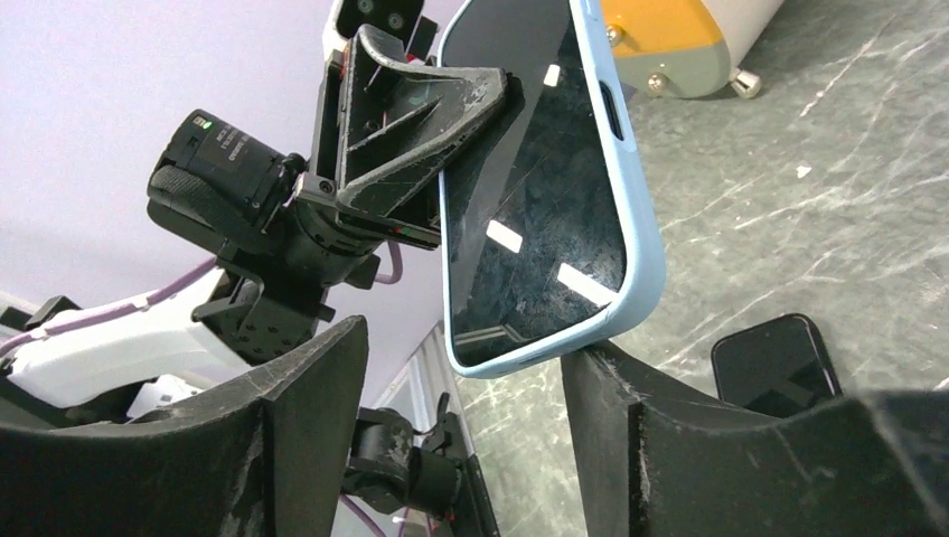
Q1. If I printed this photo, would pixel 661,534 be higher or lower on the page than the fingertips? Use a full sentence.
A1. Pixel 661,534 is lower in the photo.

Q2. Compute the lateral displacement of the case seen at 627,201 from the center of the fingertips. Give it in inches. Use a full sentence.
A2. In the left-right direction, the case seen at 627,201 is displaced from the claw by 1.4 inches right.

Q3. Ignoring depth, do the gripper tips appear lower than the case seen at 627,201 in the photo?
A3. Yes.

